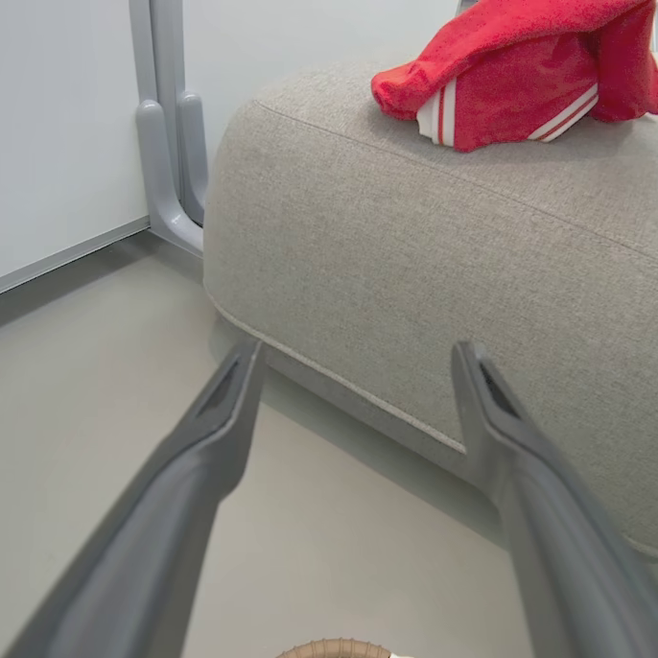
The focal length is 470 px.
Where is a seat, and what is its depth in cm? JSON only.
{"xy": [545, 289], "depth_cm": 32.0}
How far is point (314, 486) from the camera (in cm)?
49.6
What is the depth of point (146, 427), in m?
0.512
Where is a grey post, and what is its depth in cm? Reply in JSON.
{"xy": [166, 126], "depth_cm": 62.4}
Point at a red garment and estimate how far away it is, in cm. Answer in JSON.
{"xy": [526, 77], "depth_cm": 30.1}
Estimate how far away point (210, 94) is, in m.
0.688
